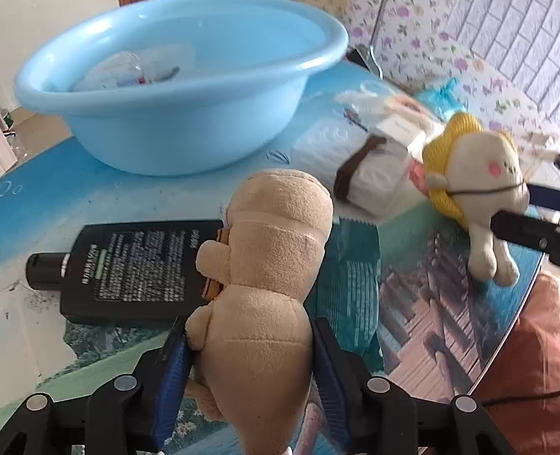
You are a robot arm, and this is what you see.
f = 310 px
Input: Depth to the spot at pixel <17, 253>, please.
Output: The spot at pixel <17, 253> sits 160 mm from the camera.
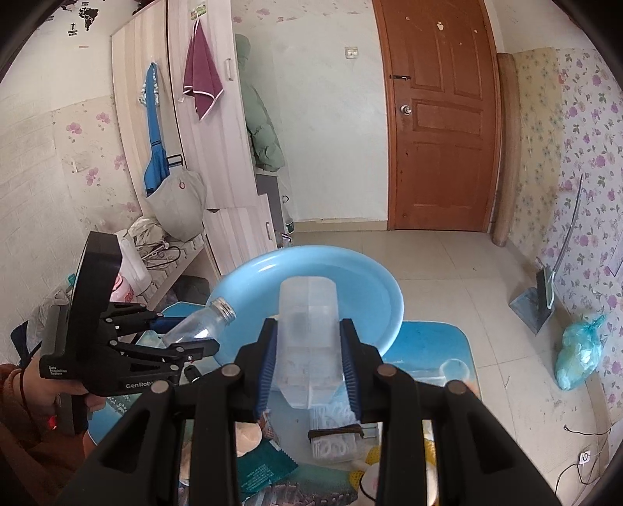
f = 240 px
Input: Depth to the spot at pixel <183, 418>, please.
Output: The spot at pixel <183, 418> sits 61 mm from the camera.
